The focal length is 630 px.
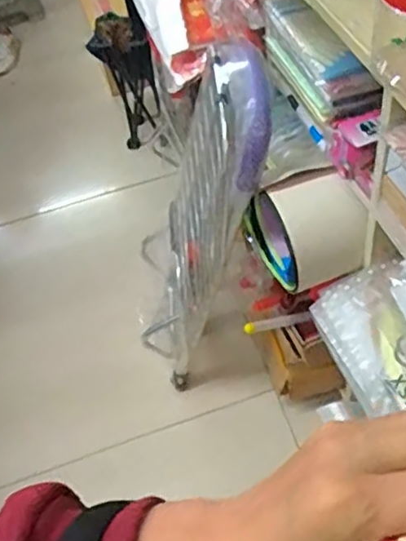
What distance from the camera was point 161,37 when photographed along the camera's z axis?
1.273 meters

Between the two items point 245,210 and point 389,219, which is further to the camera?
point 245,210

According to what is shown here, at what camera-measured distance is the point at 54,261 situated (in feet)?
5.805

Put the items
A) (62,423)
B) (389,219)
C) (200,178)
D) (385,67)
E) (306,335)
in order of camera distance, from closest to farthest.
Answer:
(385,67) < (389,219) < (200,178) < (306,335) < (62,423)

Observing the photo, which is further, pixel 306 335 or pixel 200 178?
pixel 306 335

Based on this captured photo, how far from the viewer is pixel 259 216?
108.2cm

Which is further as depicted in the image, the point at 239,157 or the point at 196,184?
the point at 196,184

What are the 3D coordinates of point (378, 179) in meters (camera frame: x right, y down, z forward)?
(0.246, -0.127, 0.869)

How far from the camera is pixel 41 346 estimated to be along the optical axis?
1.749 meters

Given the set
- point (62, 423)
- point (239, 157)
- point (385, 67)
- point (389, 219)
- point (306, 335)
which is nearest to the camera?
point (385, 67)

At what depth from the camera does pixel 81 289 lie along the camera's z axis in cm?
174.9

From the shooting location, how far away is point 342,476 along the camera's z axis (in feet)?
0.805

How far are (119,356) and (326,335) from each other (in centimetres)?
82.6

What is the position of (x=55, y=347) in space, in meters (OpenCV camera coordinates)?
(-0.394, 0.203, 1.743)

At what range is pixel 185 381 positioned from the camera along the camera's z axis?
1.562 m

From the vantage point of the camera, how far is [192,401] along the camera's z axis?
5.285ft

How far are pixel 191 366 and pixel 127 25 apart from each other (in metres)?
0.992

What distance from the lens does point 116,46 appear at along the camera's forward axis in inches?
73.88

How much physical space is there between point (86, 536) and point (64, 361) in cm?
145.2

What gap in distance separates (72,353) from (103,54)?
0.883m

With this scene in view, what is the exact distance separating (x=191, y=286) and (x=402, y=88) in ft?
2.269

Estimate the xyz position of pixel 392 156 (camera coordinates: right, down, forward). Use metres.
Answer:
(0.249, -0.150, 0.814)

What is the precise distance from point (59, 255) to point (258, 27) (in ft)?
3.090
